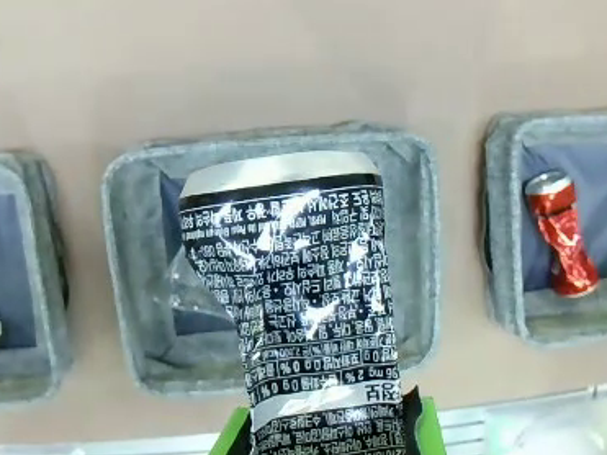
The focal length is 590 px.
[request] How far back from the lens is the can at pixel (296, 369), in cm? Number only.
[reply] 13.7
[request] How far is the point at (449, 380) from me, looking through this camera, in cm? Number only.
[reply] 62.7
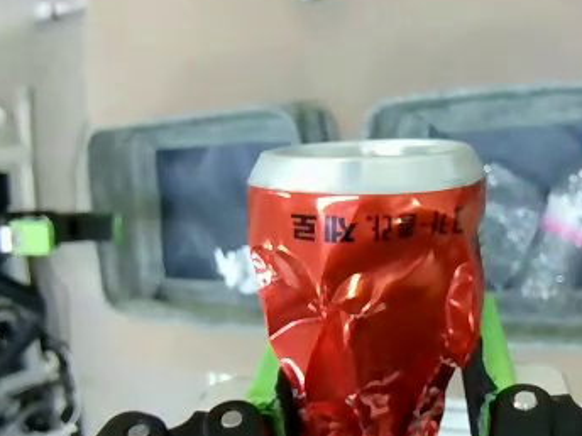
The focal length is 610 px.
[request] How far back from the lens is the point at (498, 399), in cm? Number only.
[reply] 10.4
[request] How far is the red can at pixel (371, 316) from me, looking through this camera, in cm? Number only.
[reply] 11.4
